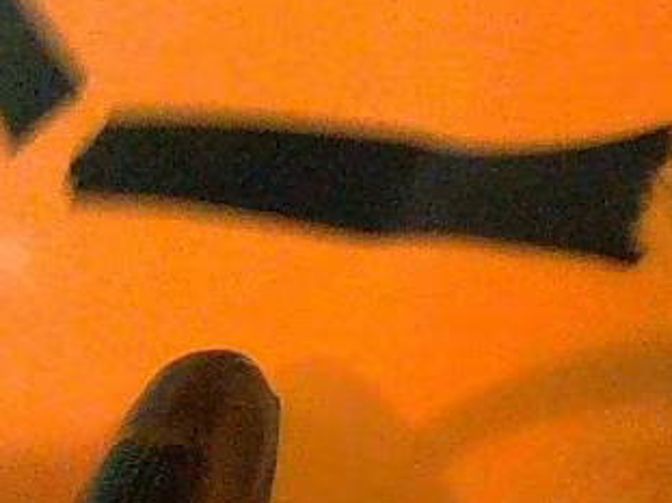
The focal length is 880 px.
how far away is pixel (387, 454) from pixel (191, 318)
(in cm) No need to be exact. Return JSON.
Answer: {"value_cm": 4}
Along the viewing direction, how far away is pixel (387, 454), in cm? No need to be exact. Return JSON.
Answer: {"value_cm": 10}
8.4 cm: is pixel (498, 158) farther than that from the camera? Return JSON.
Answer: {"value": true}
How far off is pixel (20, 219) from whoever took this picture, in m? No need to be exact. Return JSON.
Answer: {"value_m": 0.16}
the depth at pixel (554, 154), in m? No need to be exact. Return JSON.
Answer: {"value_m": 0.11}
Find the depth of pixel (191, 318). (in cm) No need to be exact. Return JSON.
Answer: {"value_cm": 13}
